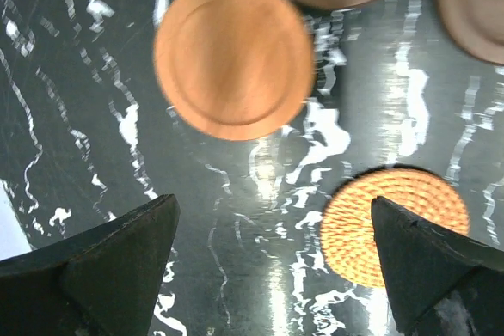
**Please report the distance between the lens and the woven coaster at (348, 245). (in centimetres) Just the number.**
23.4

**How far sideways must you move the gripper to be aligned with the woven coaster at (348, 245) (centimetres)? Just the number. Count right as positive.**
5.2

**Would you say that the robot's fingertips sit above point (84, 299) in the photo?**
yes

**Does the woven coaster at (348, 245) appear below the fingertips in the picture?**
yes

